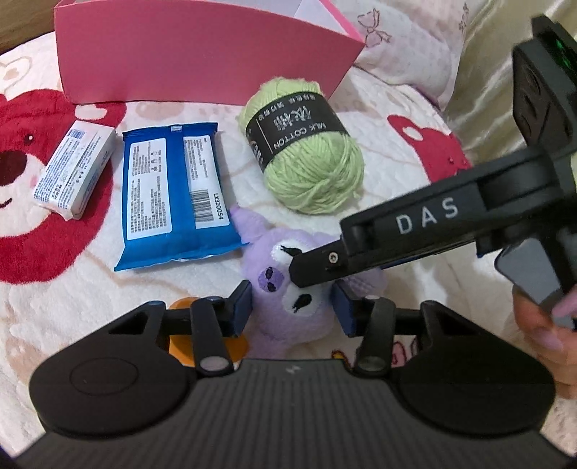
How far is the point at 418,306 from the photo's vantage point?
0.21 m

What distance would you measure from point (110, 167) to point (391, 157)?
0.30m

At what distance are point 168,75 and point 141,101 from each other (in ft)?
0.14

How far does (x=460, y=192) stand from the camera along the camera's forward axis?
69 mm

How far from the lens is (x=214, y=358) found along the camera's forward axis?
0.207 feet

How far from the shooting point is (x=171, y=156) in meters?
0.18

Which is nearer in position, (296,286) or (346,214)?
(296,286)

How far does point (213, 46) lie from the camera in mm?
184

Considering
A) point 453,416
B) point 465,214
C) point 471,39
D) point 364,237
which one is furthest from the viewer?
point 471,39

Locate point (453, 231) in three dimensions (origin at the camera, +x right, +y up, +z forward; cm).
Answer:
(4.9, -0.2, 7.1)

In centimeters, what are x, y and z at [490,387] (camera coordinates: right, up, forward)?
(4.8, -4.0, 4.2)

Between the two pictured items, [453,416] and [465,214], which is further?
[465,214]

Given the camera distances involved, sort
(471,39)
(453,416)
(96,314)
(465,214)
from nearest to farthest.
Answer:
(453,416)
(465,214)
(96,314)
(471,39)

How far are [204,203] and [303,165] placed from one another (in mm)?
70

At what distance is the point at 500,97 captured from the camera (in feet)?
1.85

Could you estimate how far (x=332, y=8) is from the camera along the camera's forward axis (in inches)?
9.89

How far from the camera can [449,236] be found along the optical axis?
0.07m

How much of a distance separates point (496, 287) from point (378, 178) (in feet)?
0.74

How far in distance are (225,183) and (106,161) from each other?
0.334 ft

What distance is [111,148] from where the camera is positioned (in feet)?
0.58

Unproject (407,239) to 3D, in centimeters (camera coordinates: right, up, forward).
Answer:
(3.8, -0.5, 8.2)

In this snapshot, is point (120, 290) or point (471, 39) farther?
point (471, 39)

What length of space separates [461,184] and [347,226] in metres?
0.04
